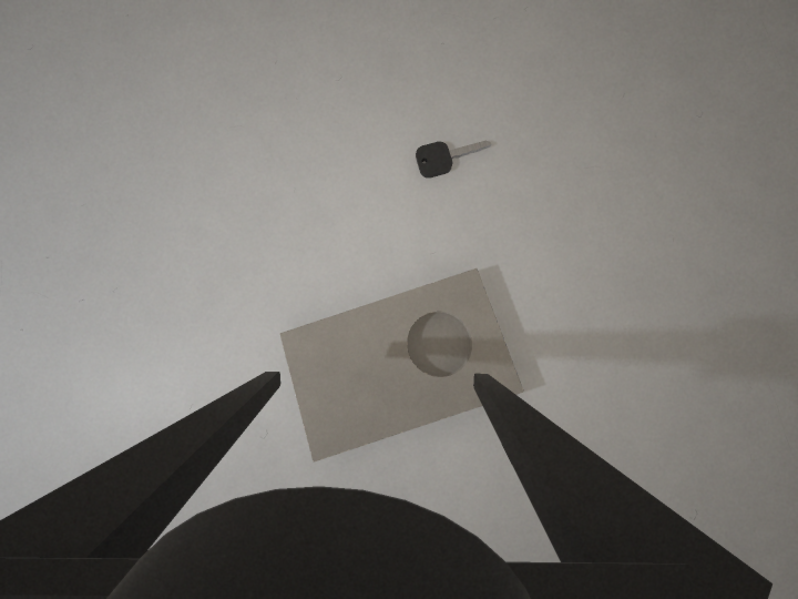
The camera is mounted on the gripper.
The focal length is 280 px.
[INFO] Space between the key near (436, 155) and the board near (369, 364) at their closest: 7 cm
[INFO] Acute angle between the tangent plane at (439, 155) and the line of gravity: 90 deg
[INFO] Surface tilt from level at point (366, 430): 0 deg
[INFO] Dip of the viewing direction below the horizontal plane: 82 deg
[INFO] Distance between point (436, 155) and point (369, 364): 15 cm
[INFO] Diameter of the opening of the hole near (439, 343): 4 cm
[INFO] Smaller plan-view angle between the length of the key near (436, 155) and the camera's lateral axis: 15 deg
